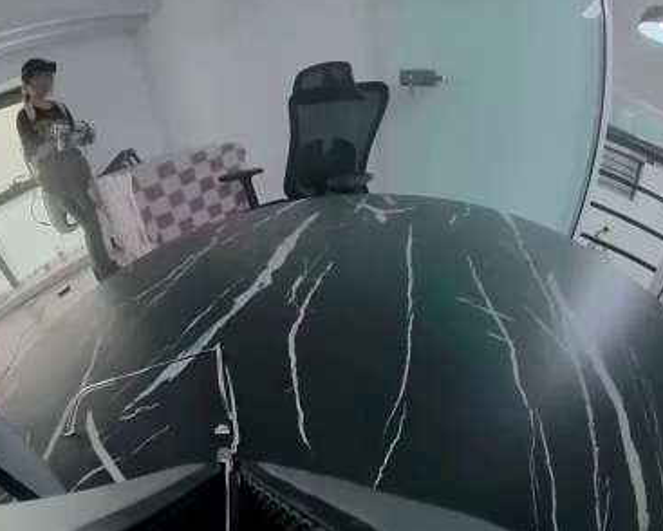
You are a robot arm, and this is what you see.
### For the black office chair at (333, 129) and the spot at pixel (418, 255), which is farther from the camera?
The black office chair at (333, 129).

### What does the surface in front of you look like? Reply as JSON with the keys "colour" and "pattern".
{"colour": "black", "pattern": "white marble-like veins"}

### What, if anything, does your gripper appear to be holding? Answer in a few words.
A pair of thin-framed glasses, it seems.

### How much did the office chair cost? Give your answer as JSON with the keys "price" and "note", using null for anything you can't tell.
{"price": null, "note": "I can't tell what the chair cost from a photo."}

